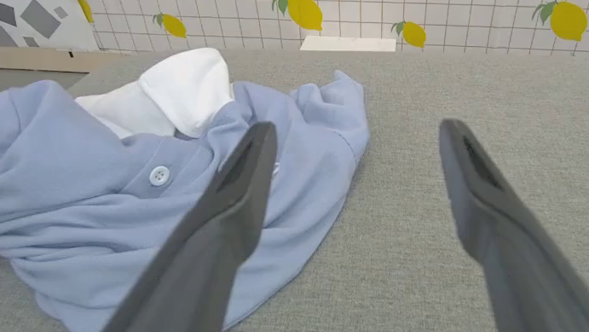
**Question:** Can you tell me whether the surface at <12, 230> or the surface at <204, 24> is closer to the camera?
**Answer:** the surface at <12, 230>

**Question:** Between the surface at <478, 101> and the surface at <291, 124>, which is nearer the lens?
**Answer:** the surface at <291, 124>

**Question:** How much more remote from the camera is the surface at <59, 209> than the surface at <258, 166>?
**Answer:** 15.5 centimeters

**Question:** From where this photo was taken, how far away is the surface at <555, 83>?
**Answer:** 35.2 centimeters

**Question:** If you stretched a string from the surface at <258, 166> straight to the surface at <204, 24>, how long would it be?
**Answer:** 99.4 centimeters

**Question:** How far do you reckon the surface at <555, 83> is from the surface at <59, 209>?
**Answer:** 39.4 centimeters

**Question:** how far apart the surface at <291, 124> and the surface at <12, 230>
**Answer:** 17.0 centimeters

